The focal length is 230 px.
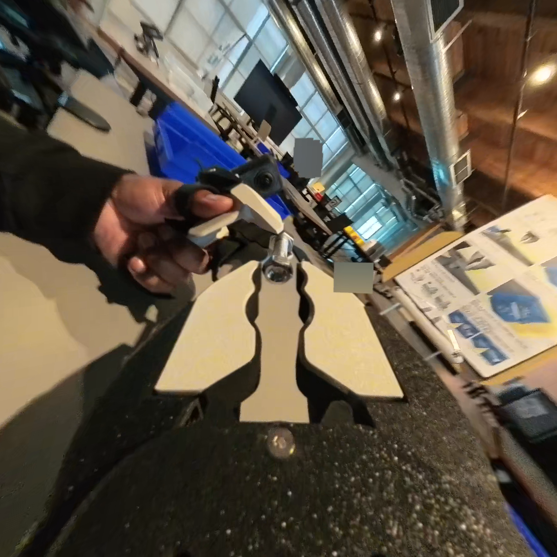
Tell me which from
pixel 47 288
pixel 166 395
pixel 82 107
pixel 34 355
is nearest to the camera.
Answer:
pixel 166 395

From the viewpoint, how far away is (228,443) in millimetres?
48

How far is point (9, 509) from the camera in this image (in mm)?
111

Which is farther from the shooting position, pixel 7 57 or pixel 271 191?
pixel 7 57

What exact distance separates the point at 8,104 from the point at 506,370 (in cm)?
98.6

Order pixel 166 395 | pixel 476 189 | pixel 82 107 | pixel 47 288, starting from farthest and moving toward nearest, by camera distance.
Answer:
pixel 476 189
pixel 82 107
pixel 47 288
pixel 166 395

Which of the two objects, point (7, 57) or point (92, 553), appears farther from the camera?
point (7, 57)

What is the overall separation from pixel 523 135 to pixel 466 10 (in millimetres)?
1789

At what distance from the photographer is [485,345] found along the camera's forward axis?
0.498 meters

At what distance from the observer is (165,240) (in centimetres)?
20.0

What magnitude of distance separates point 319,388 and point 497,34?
4.435m

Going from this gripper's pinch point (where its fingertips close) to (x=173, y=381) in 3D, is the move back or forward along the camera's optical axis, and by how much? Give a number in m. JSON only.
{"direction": "back", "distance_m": 0.079}

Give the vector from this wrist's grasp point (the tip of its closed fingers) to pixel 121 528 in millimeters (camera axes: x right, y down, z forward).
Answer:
(-25, 51, -105)

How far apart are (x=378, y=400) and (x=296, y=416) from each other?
0.259m

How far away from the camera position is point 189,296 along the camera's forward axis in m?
0.290

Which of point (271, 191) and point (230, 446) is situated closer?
point (230, 446)

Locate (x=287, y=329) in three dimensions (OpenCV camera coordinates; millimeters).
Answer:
(15, 88, 403)

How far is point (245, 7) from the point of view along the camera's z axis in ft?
15.566

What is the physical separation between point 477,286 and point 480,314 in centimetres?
6.6

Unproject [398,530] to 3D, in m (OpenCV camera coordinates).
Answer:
(0.020, 0.041, 0.038)

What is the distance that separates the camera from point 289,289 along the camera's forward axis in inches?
20.89

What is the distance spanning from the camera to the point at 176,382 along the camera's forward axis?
64mm

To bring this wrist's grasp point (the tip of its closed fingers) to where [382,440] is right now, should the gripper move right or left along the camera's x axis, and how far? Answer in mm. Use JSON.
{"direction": "right", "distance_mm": 22}

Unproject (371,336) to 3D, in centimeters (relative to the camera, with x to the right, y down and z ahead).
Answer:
(3.1, 1.9, 7.8)

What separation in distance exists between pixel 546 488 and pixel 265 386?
1.981m

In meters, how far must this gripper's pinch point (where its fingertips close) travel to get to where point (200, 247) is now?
0.099

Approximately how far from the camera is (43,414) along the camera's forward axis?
0.456 feet
